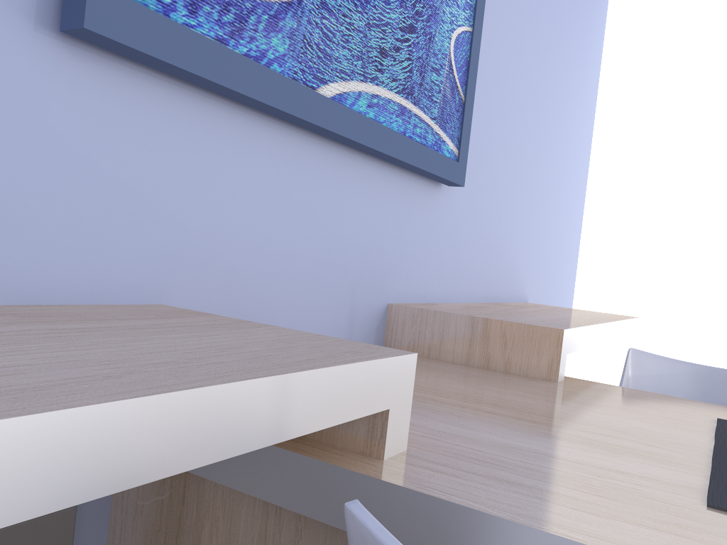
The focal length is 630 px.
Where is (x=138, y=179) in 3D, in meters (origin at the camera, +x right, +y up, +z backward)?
(-0.34, 0.14, -0.95)

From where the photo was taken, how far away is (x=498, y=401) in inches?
45.2

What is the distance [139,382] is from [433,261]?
58.3 inches

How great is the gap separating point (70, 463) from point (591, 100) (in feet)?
11.5

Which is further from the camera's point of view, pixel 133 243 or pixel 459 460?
pixel 133 243

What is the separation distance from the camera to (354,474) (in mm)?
684

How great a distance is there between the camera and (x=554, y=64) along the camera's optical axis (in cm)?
274

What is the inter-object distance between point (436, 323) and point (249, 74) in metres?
0.82

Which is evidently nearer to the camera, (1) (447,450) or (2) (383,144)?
(1) (447,450)

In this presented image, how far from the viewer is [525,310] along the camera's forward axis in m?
2.09

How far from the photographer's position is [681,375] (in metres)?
1.66

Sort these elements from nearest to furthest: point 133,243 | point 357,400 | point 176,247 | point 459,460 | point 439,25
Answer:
point 357,400 < point 459,460 < point 133,243 < point 176,247 < point 439,25

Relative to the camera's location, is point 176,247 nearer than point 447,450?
No

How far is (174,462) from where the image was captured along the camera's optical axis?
17.7 inches

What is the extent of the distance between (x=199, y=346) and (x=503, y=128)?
1.87 meters

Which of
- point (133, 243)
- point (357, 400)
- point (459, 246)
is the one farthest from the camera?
point (459, 246)

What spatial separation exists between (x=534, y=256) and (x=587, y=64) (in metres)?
1.17

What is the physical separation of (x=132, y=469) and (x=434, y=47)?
141 centimetres

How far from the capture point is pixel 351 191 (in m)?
1.46

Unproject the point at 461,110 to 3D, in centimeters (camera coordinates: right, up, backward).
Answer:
(28, 46, -178)

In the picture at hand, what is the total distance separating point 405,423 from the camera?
0.77 metres

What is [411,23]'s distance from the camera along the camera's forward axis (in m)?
1.48

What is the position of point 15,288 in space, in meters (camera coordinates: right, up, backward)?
(-0.45, -0.02, -0.81)
